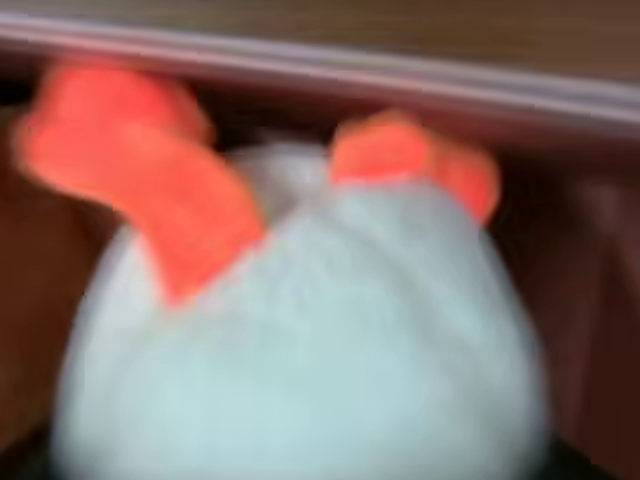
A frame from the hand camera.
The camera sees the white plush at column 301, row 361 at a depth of 78 mm.
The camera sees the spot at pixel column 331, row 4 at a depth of 165 mm.
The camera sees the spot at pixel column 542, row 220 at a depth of 157 mm.
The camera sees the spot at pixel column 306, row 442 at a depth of 74 mm.
